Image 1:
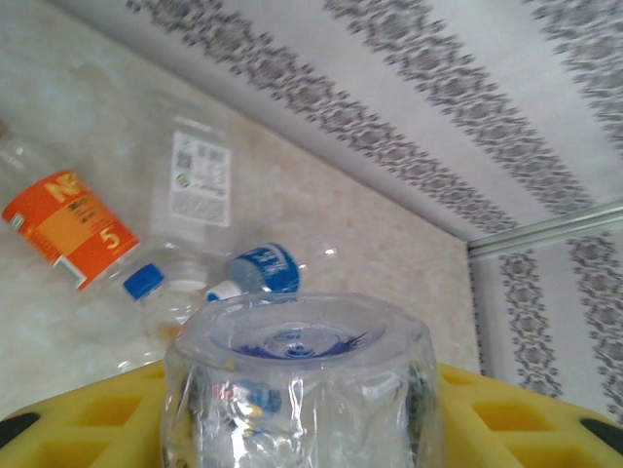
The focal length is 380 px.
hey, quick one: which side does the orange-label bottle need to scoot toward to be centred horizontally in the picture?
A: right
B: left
A: right
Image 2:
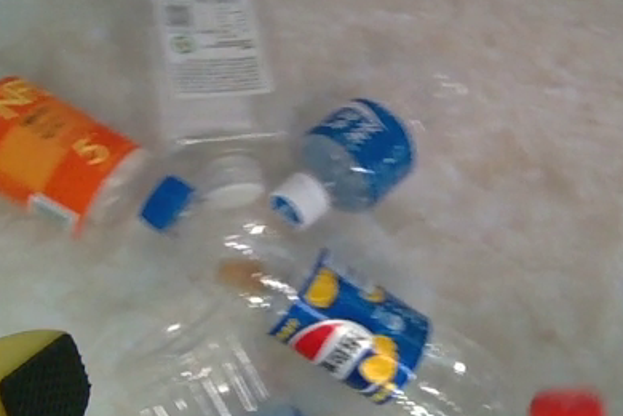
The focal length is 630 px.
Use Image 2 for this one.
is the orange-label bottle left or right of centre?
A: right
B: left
B: left
